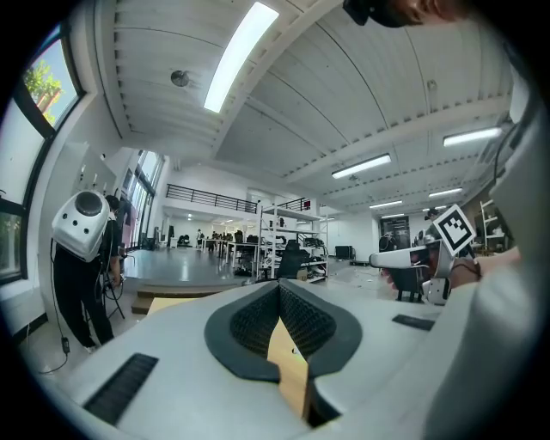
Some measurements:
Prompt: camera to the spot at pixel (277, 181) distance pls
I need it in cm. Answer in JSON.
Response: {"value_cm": 331.7}

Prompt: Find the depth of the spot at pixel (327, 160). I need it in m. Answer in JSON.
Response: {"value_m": 2.354}

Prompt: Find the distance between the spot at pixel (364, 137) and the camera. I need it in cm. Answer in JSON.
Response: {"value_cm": 174.8}

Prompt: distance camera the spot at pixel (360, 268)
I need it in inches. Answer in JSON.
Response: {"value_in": 185.2}

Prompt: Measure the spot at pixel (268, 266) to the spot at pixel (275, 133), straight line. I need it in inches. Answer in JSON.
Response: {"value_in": 95.6}

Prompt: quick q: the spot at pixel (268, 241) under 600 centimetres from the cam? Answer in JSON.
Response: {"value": true}

